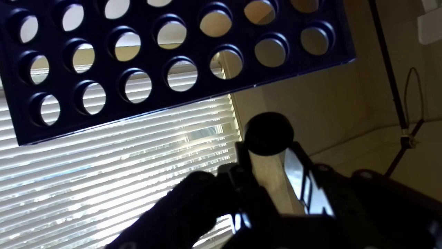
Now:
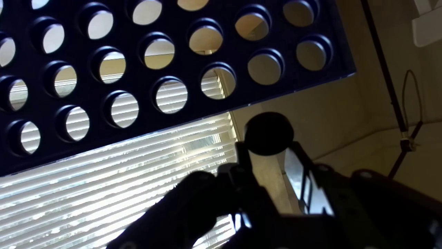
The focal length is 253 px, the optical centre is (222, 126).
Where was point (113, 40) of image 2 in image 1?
[129, 20]
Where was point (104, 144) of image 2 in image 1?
[118, 118]
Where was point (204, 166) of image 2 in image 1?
[204, 156]
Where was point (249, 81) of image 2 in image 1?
[256, 62]
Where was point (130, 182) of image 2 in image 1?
[132, 168]
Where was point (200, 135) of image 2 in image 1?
[203, 125]
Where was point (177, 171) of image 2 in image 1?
[178, 160]
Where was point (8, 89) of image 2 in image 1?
[30, 64]
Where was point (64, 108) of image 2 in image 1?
[82, 83]
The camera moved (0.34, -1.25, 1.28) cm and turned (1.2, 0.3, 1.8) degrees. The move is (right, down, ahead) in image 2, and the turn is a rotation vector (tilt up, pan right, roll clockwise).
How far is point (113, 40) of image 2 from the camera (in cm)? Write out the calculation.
Match in image 1: (129, 20)
Lens distortion: small
Corrected for the turn = (129, 20) rotated by (-1.2, -0.3, -1.8) degrees = (125, 29)
Shift in x = 125 - 113 = 12 px
Pixels from centre = 125 - 222 = -97 px
Depth = (focal length * move right - pixels from centre * move ahead) / shift = (253 * 0.34 - (-97) * 1.28) / 12 = (86.02 - (-124.16)) / 12 = 210.18 / 12 = 17.5 cm
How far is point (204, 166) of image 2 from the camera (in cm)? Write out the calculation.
Match in image 1: (204, 156)
Lens distortion: small
Corrected for the turn = (204, 156) rotated by (-1.2, -0.3, -1.8) degrees = (204, 162)
Shift in y = 162 - 166 = -4 px, too small to triangulate
Estimated depth: about 76.0 cm
